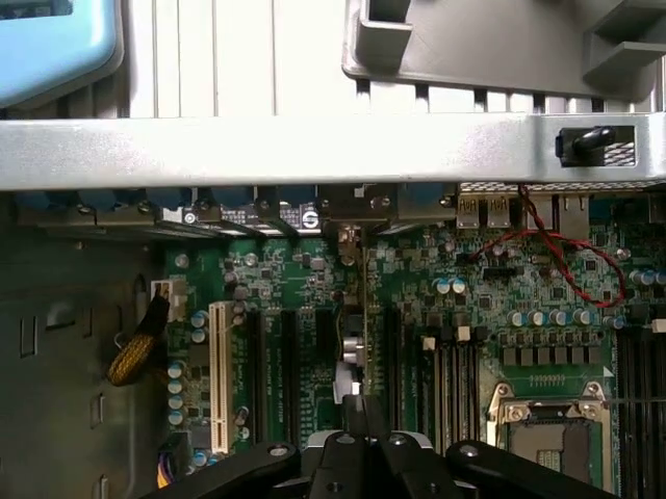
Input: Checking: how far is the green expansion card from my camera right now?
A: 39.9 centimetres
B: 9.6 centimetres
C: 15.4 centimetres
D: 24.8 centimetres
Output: D
